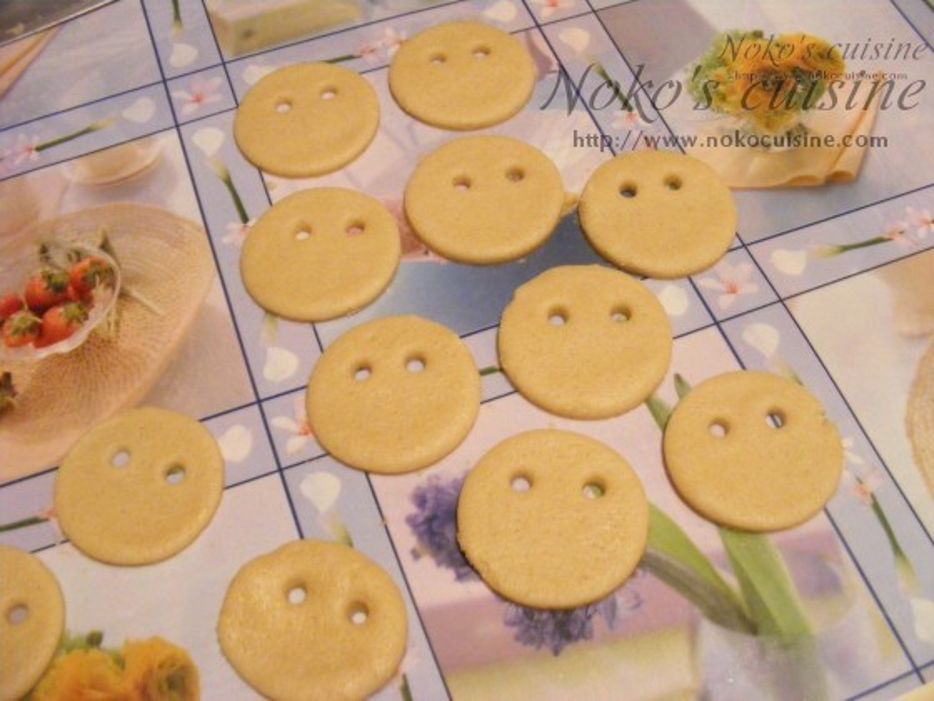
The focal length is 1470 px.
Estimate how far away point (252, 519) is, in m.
0.467
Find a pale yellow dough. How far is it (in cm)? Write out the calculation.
Position in the image: (552, 519)
Opposite edges: (457, 506), (647, 533)
Size in pixels = √((647 − 457)² + (533 − 506)²) = 192 px
Actual size ≈ 6.0 cm
Depth = focal length × actual size ÷ size in pixels = 1470 × 6.0 ÷ 192 = 45.9 cm
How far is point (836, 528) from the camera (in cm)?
46.4
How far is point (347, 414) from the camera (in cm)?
47.9
